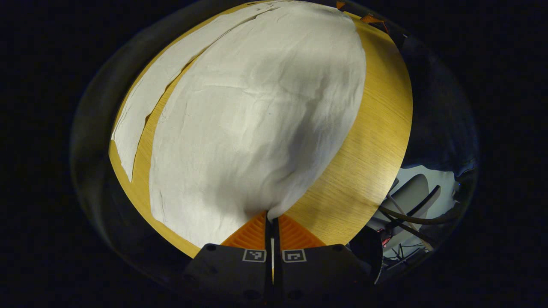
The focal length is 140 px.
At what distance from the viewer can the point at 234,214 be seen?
0.14 m

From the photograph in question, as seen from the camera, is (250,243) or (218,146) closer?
(250,243)

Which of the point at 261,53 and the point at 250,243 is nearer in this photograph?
the point at 250,243

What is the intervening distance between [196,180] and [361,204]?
19.3cm

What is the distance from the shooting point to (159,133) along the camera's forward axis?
155 millimetres

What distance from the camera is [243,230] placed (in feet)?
0.32

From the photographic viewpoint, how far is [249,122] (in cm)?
13.5

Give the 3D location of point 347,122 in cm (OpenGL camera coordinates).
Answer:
(7.4, 3.8, -11.8)

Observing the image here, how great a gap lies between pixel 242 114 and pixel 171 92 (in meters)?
0.15

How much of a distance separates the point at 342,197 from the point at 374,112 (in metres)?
0.11

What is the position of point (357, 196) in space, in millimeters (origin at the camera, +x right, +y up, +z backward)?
(88, -48, -118)

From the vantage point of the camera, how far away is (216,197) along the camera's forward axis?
0.465 ft

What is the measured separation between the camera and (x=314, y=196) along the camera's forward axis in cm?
12.6

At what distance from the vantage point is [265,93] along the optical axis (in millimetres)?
132

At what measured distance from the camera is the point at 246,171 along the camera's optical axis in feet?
0.45

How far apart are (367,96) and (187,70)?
26.5 centimetres

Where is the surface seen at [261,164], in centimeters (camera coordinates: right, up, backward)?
(-1.2, -0.9, -13.4)

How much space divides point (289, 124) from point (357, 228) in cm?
15.5

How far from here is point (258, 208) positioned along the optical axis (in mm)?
135

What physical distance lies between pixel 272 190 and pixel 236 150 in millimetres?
59
